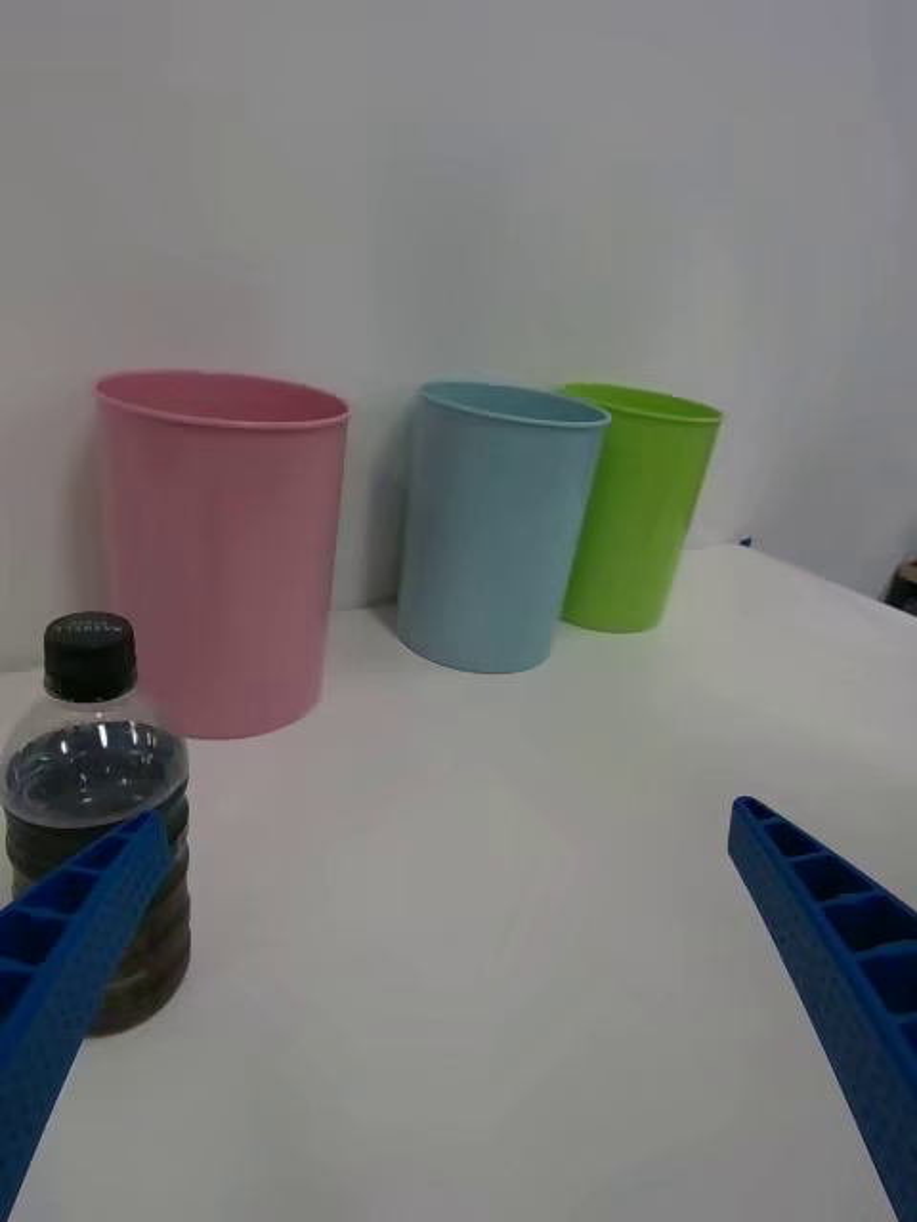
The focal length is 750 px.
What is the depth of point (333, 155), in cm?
54.3
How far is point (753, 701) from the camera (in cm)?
67.1
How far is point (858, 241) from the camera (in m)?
0.96
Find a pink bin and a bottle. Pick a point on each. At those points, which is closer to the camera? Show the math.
Pink bin: pixel (220, 527), depth ≈ 45.1 cm
Bottle: pixel (94, 749), depth ≈ 27.7 cm
Comparison: 27.7 < 45.1
Answer: bottle
